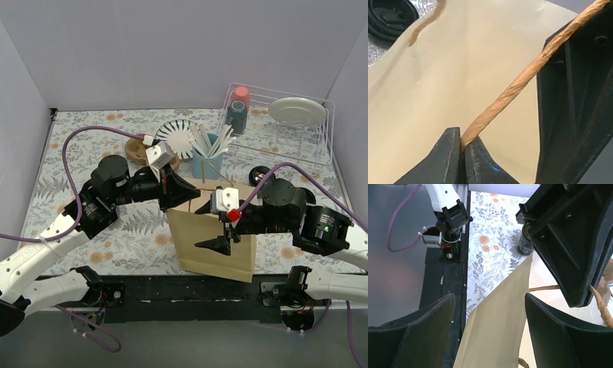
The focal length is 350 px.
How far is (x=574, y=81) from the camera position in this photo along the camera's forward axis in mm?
158

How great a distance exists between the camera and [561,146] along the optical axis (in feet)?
0.51

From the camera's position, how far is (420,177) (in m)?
0.09

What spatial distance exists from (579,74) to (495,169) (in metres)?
0.08

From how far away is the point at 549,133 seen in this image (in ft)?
0.54

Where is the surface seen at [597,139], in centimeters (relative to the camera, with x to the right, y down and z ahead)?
(4.3, 1.9, 14.3)

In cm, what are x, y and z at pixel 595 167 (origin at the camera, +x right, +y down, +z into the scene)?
(17.5, 12.7, 59.5)

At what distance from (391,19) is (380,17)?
2.1 centimetres

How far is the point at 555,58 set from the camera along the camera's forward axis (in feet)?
0.59

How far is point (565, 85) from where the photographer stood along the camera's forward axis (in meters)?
0.17

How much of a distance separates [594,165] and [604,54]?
0.47 meters

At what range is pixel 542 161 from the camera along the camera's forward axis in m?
0.16

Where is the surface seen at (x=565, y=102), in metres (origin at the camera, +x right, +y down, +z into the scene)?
(0.035, 0.005, 0.168)

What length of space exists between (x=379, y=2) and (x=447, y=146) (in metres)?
0.50

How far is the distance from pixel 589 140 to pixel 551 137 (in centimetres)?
2.4

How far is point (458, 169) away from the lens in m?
0.11

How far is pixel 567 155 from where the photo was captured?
5.89 inches
